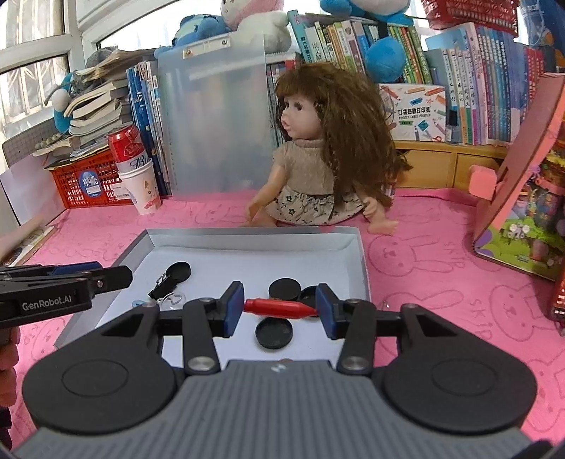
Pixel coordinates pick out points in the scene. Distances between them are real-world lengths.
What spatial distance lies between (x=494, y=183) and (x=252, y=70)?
41.0 cm

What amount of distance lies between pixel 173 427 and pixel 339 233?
0.290 metres

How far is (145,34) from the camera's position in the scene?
0.619 metres

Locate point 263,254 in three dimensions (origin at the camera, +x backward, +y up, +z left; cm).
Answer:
(-33.0, -3.7, 1.9)

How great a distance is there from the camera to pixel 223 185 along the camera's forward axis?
492mm

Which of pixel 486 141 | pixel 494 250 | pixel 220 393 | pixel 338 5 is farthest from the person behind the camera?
pixel 486 141

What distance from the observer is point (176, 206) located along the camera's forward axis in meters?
0.497

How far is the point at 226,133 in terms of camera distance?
457 mm

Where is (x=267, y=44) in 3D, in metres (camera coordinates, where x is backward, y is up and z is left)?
(-0.377, 0.312, 0.020)

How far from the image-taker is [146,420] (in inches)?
1.39

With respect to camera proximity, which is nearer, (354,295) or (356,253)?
(354,295)

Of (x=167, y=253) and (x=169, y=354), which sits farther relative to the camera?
(x=167, y=253)

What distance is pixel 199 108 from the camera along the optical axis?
0.448 metres

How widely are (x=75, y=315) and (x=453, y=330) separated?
330 millimetres

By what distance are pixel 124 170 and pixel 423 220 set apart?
522 millimetres

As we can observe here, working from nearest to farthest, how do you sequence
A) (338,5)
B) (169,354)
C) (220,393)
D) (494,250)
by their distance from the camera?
(220,393) → (169,354) → (494,250) → (338,5)

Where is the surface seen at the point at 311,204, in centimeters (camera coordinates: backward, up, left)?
(-39.1, 3.0, -4.8)

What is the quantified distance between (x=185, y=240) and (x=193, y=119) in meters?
0.248

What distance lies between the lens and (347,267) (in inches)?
11.39

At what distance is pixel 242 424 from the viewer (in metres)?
0.038

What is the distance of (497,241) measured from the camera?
24.0 cm

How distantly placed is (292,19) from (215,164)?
30.7cm

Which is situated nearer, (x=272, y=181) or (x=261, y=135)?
(x=272, y=181)
